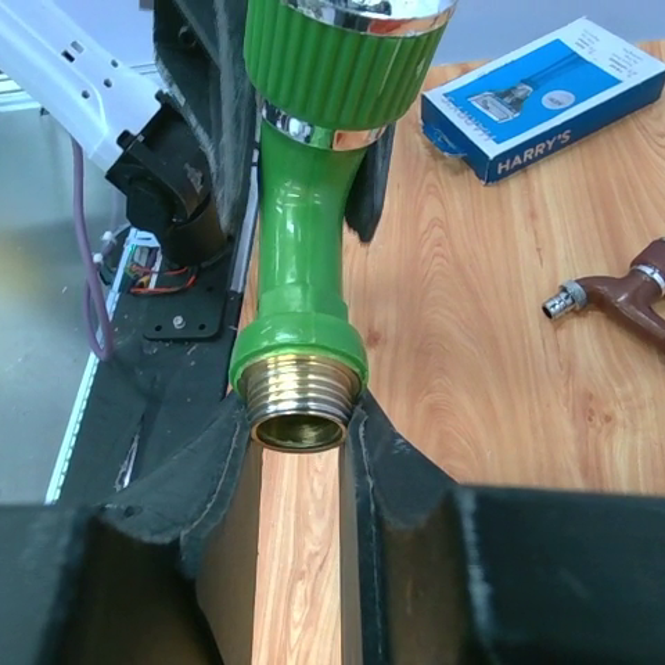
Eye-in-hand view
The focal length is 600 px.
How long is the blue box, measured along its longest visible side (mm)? about 207 millimeters
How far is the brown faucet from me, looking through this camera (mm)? about 427 millimeters
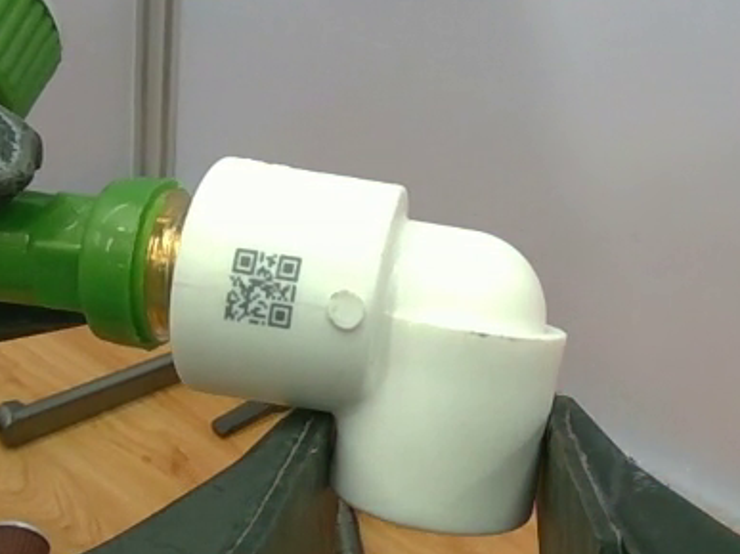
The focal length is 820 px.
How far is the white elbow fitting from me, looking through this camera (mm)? about 111 millimeters
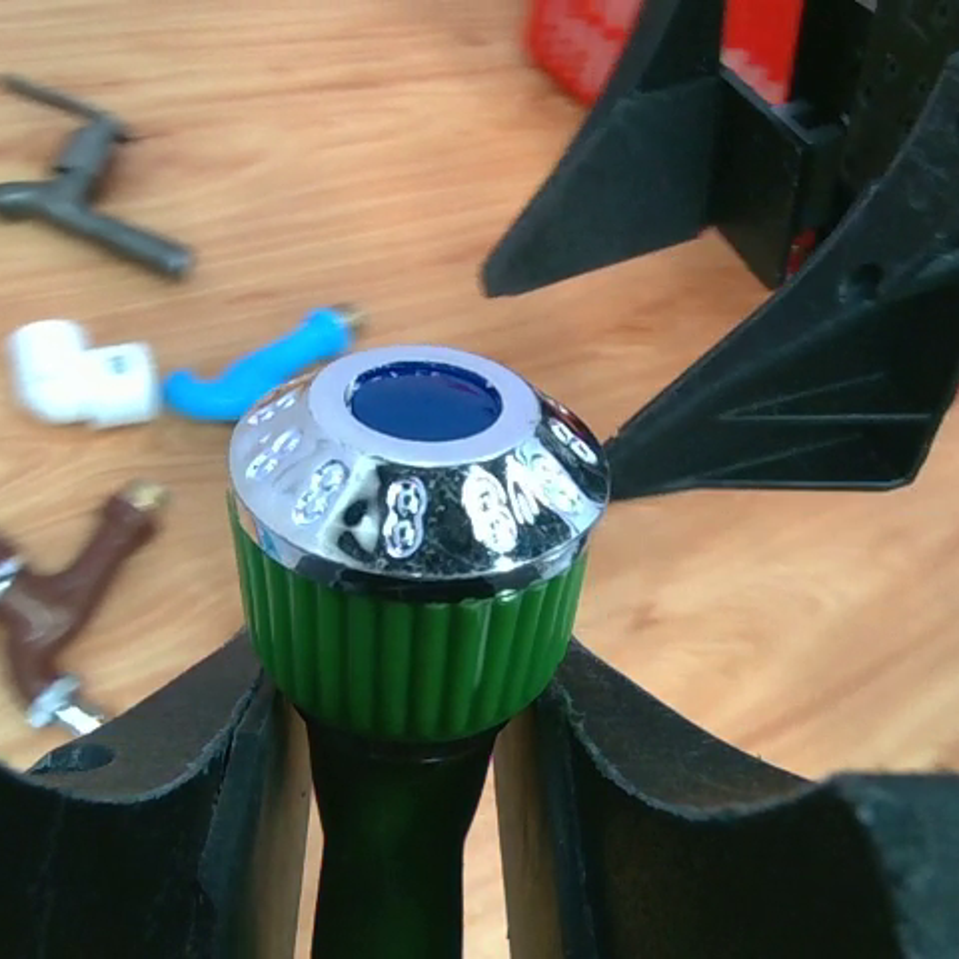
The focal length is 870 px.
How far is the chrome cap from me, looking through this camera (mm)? about 79 millimeters
